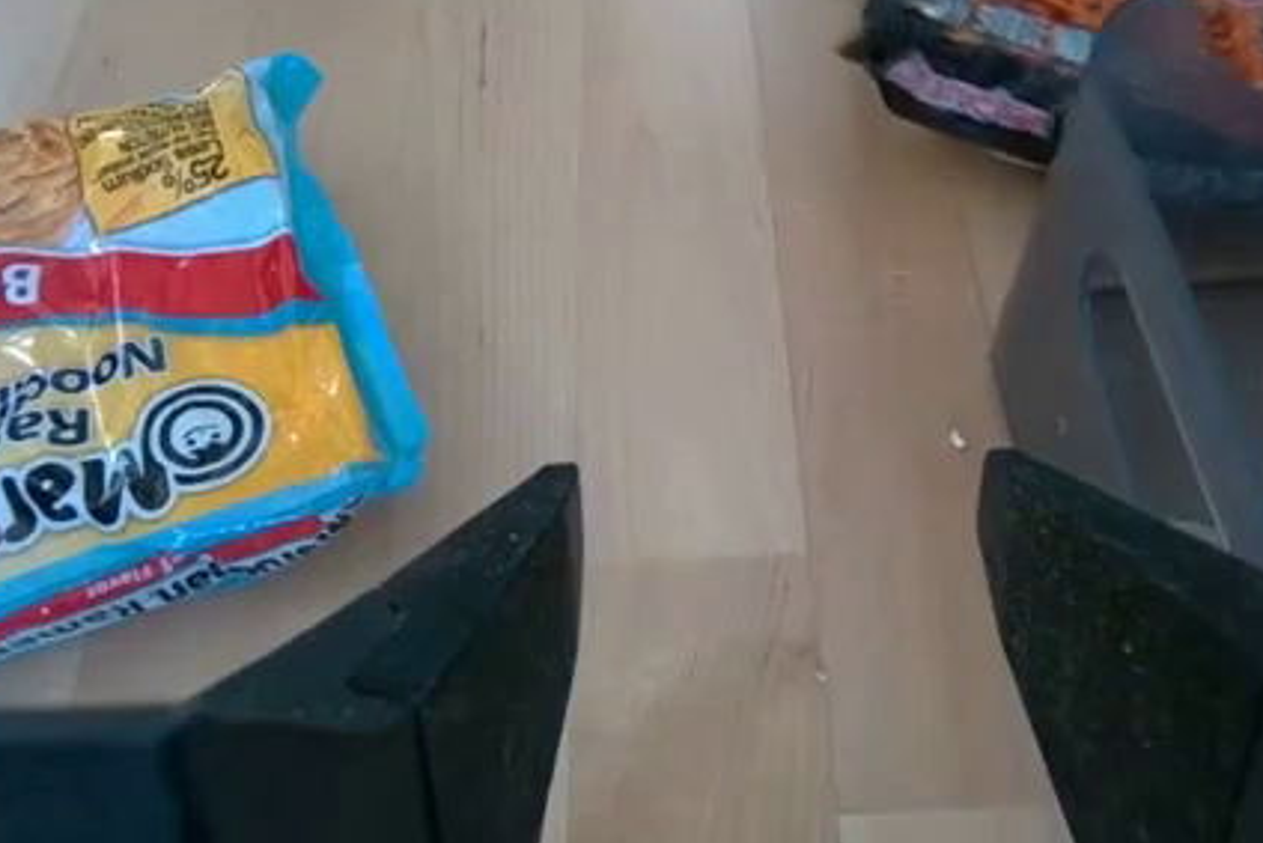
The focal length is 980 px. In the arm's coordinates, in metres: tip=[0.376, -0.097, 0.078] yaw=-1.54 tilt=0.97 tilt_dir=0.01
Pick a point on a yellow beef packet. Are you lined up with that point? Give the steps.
Yellow beef packet: pixel (4, 370)
Going straight down, the gripper lands at: (713, 717)
Error right in the image ≈ -0.135 m
Error up in the image ≈ 0.055 m
Image right, in the arm's axes = (cos(yaw), sin(yaw)) = (cos(-1.54), sin(-1.54)) = (0.031, -1.000)
Image up, in the arm's axes = (-sin(yaw), cos(yaw)) = (1.000, 0.031)
Move = error right × image right + error up × image up = -0.135 × (0.031, -1.000) + 0.055 × (1.000, 0.031) = (0.051, 0.137) m
Goal = tip + move = (0.376, -0.097) + (0.051, 0.137) = (0.427, 0.040) m
Distance to move = √(0.051² + 0.137²) = 0.146 m
Lined up (within 0.02 m)? 0.146 ≥ 0.02, so no
